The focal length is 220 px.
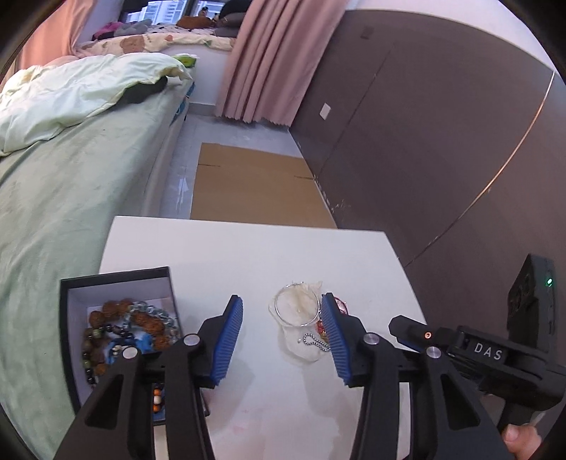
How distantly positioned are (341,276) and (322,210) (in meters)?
0.88

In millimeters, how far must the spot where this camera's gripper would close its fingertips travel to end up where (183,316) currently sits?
122

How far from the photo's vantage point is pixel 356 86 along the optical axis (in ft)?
2.93

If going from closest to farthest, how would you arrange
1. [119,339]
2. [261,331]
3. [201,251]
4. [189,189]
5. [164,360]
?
1. [164,360]
2. [119,339]
3. [261,331]
4. [201,251]
5. [189,189]

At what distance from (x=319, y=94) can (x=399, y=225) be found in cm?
107.0

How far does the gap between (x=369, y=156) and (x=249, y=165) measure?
2.142 ft

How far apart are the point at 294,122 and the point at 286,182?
739 millimetres

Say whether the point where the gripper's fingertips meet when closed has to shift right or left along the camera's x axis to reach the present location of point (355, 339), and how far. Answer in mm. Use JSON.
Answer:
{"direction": "right", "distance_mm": 29}

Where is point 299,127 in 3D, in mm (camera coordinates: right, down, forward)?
(126, -871, 1489)

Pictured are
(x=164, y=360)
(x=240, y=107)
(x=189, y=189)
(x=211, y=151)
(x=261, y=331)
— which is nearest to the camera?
(x=164, y=360)

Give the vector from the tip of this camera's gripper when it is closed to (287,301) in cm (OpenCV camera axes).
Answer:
(0.5, 3.3, 11.3)

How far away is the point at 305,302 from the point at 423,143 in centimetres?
74.1

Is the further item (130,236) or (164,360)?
(130,236)

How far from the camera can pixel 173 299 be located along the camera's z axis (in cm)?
14.3

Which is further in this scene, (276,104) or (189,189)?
(276,104)

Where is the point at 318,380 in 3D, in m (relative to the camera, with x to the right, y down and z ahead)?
(0.038, 0.146, 0.196)

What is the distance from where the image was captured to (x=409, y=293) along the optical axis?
0.32 meters

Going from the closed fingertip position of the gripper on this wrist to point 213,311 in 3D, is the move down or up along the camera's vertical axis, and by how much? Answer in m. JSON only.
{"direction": "down", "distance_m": 0.036}

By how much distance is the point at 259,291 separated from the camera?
0.788 feet

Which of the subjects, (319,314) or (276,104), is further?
(276,104)

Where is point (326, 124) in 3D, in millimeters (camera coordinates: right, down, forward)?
(264, -724, 1175)

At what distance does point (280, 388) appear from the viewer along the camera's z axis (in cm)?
18.0

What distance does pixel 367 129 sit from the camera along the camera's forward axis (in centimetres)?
86.7

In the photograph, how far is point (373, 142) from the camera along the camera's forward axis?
0.84 metres

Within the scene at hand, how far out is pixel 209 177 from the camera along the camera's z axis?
100.3 centimetres

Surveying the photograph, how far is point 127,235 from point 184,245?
77 mm

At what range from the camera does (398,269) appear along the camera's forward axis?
34.3 centimetres
